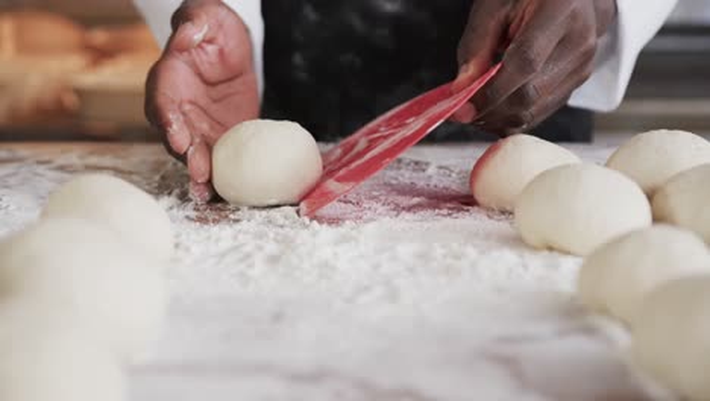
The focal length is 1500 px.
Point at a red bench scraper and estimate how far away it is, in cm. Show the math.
Position in the image: (384, 142)
Endpoints: (301, 202), (499, 64)
Size in pixels = √((499 - 301)² + (202 - 64)²) = 241 px
Real size ≈ 14.1 cm
Depth = focal length · real size / size in pixels = 1500 · 14.1 / 241 = 87.8 cm
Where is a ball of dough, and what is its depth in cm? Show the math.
Position in the image: (580, 208)
Endpoints: (516, 216), (647, 201)
Size in pixels = √((647 - 516)² + (216 - 201)²) = 132 px
Real size ≈ 6.7 cm
Depth = focal length · real size / size in pixels = 1500 · 6.7 / 132 = 76.1 cm
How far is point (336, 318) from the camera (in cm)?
70.2
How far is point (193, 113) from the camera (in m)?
0.943
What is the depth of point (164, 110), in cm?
91.1
